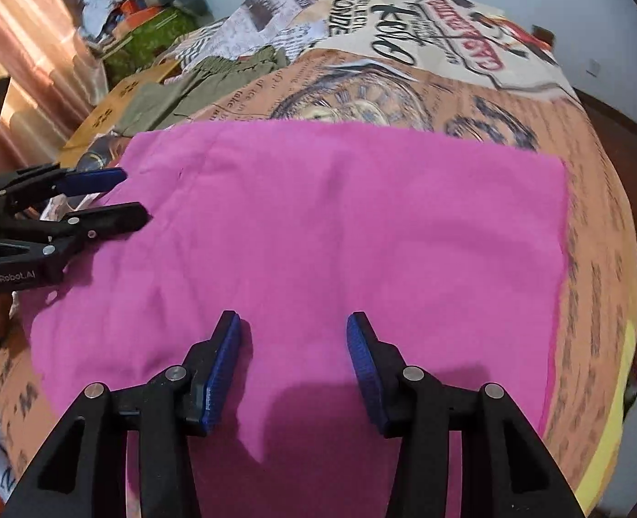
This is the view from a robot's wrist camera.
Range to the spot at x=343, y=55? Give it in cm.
23.5
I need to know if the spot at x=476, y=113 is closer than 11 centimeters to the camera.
Nope.
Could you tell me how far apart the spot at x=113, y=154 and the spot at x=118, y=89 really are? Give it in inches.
23.2
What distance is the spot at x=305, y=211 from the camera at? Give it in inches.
5.8
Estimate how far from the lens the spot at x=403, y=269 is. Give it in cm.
13.1
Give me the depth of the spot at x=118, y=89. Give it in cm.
63.7
